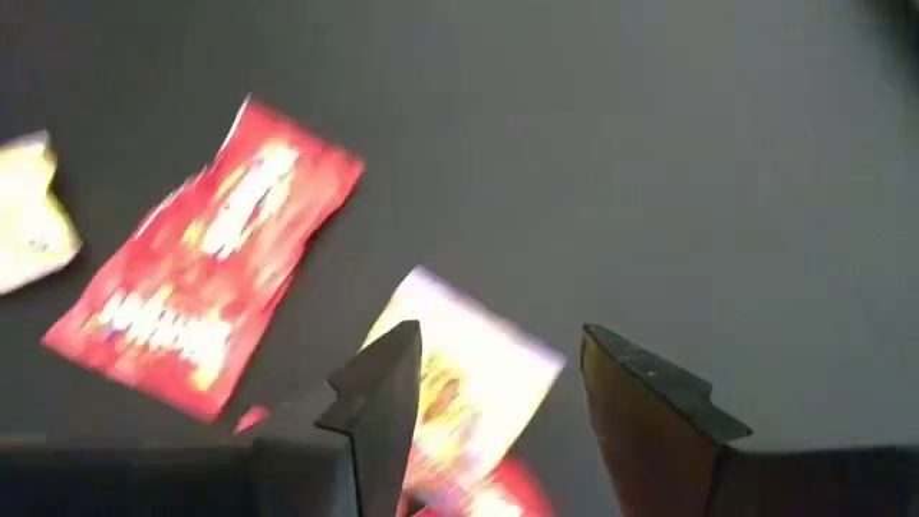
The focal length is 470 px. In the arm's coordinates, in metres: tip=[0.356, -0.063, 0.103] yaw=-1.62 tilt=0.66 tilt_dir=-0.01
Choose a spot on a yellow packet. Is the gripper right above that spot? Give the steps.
Yellow packet: pixel (39, 241)
Spot straight below the gripper: (495, 370)
Gap right in the picture ≈ -0.207 m
Gap up in the picture ≈ 0.054 m
Picture right, in the arm's axes = (cos(yaw), sin(yaw)) = (cos(-1.62), sin(-1.62)) = (-0.049, -0.999)
Picture up, in the arm's axes = (-sin(yaw), cos(yaw)) = (0.999, -0.049)
Move = gap right * picture right + gap up * picture up = -0.207 * (-0.049, -0.999) + 0.054 * (0.999, -0.049) = (0.064, 0.204) m
Goal = tip + move = (0.356, -0.063) + (0.064, 0.204) = (0.420, 0.141) m
Length of the move = sqrt(0.064^2 + 0.204^2) = 0.214 m
Lined up (within 0.02 m)? 0.214 >= 0.02, so no
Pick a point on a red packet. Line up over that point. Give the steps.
Red packet: pixel (164, 323)
Spot straight below the gripper: (495, 370)
Gap right in the picture ≈ -0.147 m
Gap up in the picture ≈ 0.018 m
Picture right, in the arm's axes = (cos(yaw), sin(yaw)) = (cos(-1.62), sin(-1.62)) = (-0.049, -0.999)
Picture up, in the arm's axes = (-sin(yaw), cos(yaw)) = (0.999, -0.049)
Move = gap right * picture right + gap up * picture up = -0.147 * (-0.049, -0.999) + 0.018 * (0.999, -0.049) = (0.025, 0.146) m
Goal = tip + move = (0.356, -0.063) + (0.025, 0.146) = (0.381, 0.083) m
Length of the move = sqrt(0.025^2 + 0.146^2) = 0.148 m
Lined up before the move (within 0.02 m)? 0.148 >= 0.02, so no
